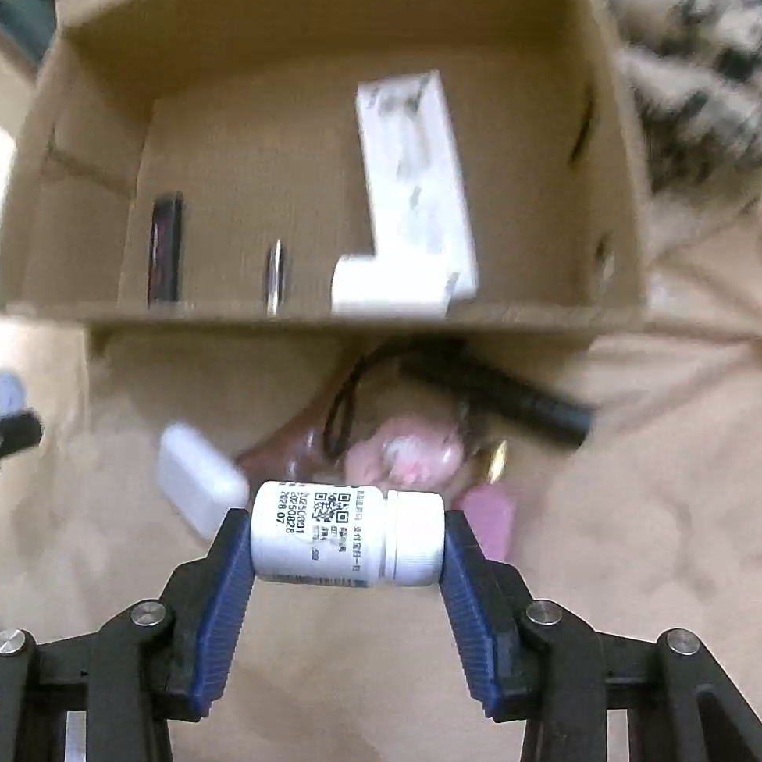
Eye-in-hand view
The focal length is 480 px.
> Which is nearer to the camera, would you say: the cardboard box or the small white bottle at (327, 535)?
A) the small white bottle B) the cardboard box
A) the small white bottle
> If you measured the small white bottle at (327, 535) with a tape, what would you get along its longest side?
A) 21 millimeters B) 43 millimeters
B) 43 millimeters
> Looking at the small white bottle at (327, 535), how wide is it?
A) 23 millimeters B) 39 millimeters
A) 23 millimeters
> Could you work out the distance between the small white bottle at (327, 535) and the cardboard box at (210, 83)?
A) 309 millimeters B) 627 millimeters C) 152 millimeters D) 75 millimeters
A) 309 millimeters
